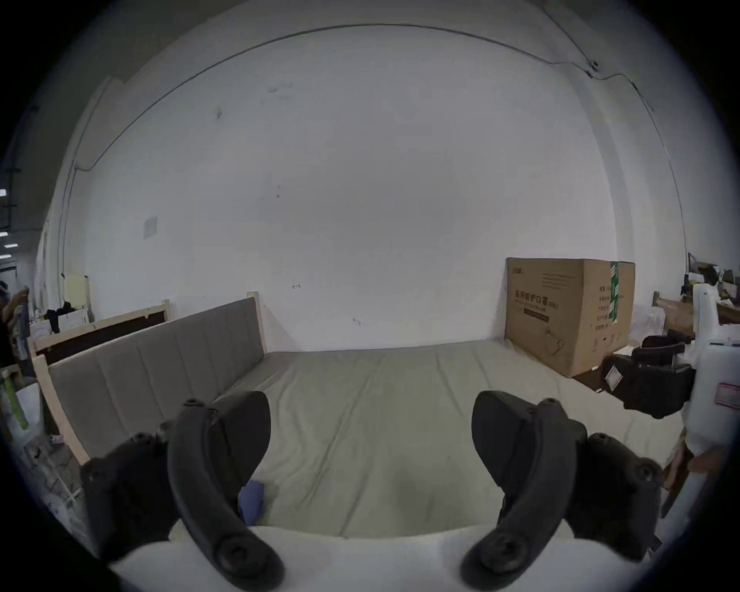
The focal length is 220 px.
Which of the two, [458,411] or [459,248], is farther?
[459,248]

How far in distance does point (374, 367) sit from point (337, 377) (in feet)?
0.60

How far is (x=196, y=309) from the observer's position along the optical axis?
1.24m

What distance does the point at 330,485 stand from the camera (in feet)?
1.23

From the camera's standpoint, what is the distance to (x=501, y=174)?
104.1cm

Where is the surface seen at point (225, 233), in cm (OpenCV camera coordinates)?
(-92.4, -40.8, 116.9)

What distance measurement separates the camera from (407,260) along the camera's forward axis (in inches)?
46.08

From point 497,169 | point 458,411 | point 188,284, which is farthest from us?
point 188,284

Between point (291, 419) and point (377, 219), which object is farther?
point (377, 219)

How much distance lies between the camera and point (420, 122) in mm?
1025

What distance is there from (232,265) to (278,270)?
1.099ft

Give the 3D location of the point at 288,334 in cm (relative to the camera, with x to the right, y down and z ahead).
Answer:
(-49.2, 22.7, 125.0)

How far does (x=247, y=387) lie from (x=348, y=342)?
615mm

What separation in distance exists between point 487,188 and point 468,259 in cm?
45.3

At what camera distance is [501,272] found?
45.42 inches

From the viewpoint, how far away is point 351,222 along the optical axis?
114.8 centimetres

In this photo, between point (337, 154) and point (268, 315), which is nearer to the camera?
point (337, 154)

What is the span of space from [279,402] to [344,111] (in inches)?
62.56

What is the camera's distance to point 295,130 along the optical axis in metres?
1.06

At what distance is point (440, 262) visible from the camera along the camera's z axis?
1.16 metres

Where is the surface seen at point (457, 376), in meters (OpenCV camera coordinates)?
(0.366, 0.334, 0.838)

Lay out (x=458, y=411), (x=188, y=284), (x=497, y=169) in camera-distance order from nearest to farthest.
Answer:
(x=458, y=411), (x=497, y=169), (x=188, y=284)

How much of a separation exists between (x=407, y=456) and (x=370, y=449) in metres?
0.10
